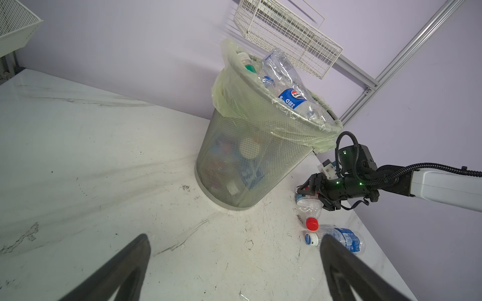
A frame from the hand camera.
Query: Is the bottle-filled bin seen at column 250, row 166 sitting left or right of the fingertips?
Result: right
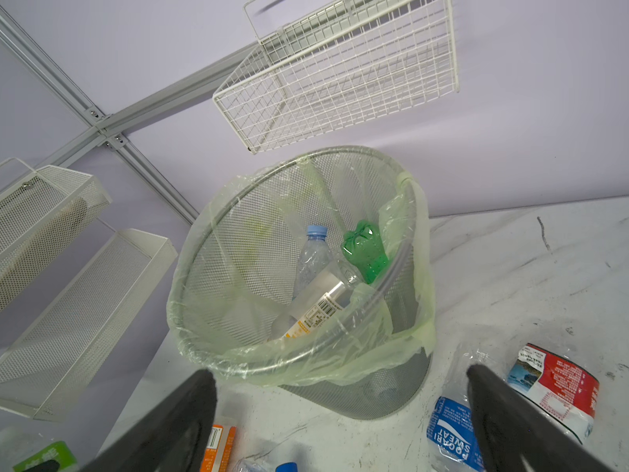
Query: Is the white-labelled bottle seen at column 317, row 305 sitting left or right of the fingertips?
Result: left
